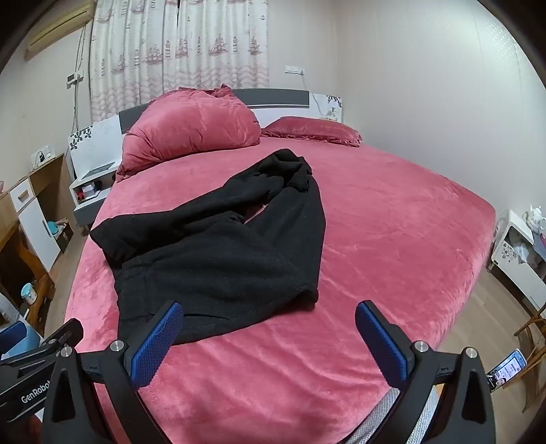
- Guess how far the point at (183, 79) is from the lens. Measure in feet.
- Around 4.3ft.
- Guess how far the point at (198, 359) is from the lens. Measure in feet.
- Around 0.8ft.
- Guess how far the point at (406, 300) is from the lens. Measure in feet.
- Around 1.0ft.
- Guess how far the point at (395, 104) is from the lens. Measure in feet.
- Around 4.5ft.
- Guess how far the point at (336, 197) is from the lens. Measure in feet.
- Around 1.9ft.
